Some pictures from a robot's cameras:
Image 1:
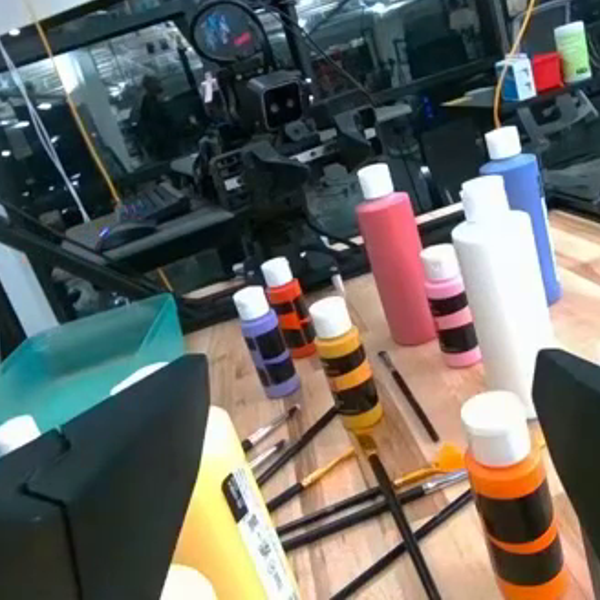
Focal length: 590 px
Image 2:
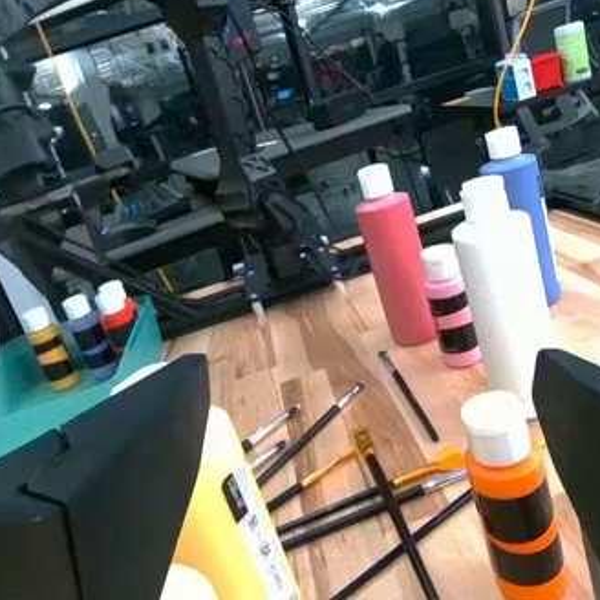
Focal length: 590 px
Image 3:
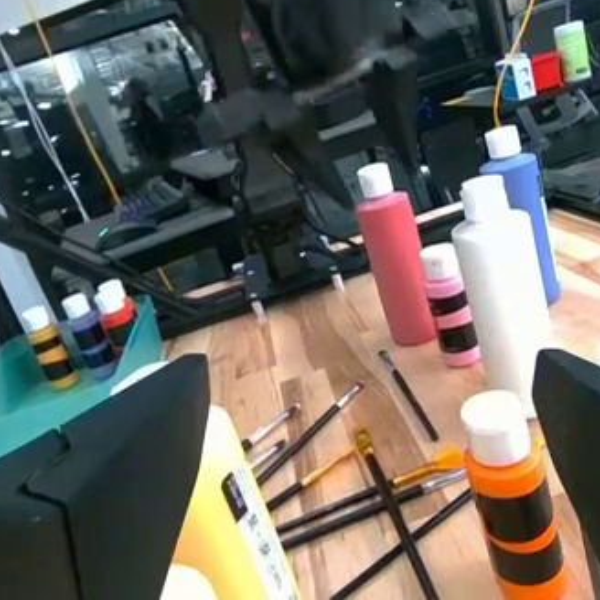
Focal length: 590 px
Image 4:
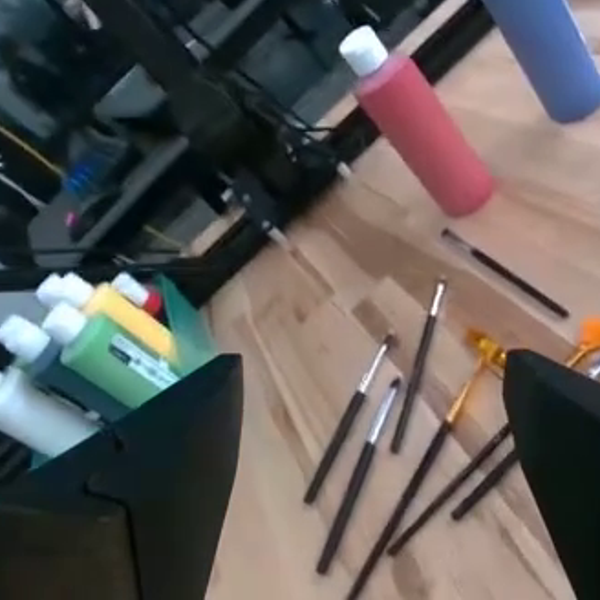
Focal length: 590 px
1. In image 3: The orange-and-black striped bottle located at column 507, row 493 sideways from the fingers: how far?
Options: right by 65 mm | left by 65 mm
right by 65 mm
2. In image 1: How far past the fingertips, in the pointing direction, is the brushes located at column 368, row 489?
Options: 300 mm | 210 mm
210 mm
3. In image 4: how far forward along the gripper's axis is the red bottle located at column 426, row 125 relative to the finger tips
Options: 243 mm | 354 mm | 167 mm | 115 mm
354 mm
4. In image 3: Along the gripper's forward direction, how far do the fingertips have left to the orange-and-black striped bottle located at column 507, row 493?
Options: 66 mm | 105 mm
105 mm
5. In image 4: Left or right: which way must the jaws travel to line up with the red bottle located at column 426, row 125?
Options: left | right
right
